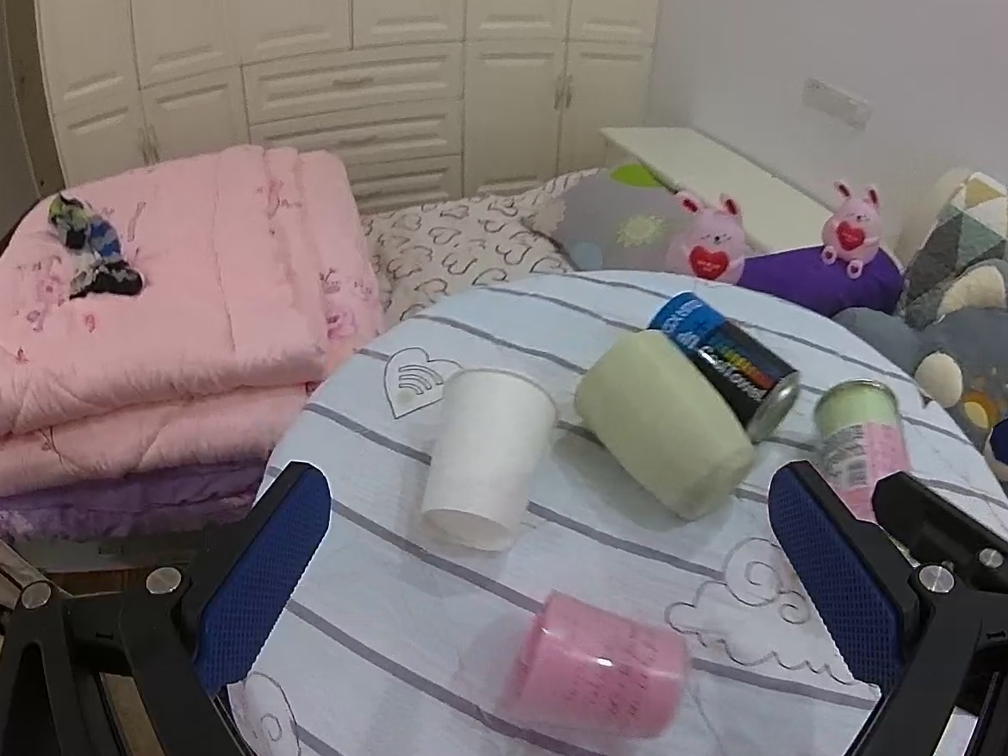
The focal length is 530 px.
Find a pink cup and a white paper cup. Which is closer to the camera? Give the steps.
Pink cup: at (597, 664), depth ≈ 18.1 cm
White paper cup: at (485, 456), depth ≈ 26.9 cm
Comparison: 18.1 < 26.9
Closer to the camera: pink cup
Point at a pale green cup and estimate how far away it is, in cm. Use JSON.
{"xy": [664, 423], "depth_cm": 29.6}
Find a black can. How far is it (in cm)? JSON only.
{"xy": [730, 363], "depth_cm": 34.3}
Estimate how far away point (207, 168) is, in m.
1.100
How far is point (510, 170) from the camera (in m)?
2.066
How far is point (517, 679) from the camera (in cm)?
18.8
